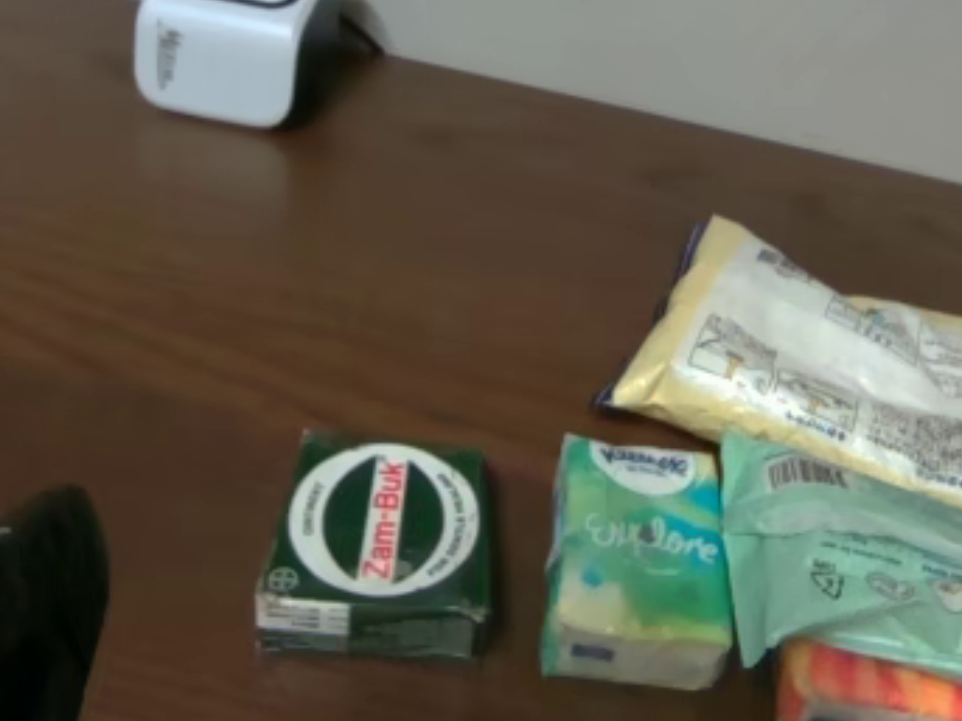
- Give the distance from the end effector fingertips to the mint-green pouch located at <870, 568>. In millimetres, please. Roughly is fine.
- Approximately 180 millimeters.
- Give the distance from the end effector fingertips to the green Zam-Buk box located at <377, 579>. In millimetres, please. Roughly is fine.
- Approximately 170 millimeters.
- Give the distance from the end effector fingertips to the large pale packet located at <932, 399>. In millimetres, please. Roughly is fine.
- Approximately 288 millimeters.
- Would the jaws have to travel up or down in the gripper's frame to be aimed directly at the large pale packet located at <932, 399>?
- Down.
